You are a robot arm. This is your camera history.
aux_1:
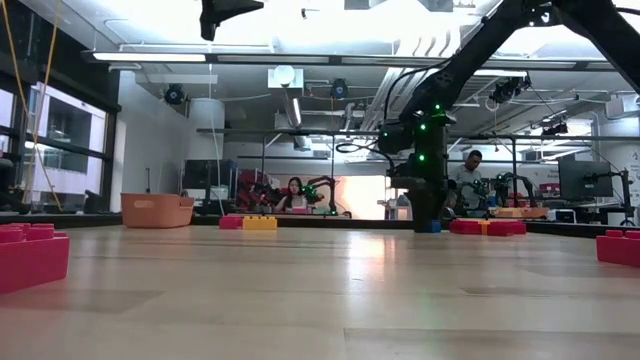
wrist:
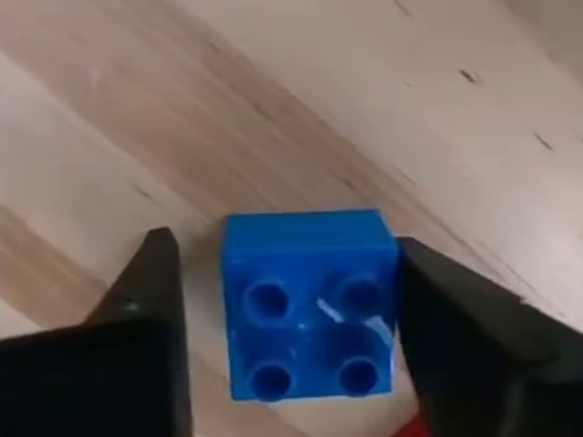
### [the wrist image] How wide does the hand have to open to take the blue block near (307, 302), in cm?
3 centimeters

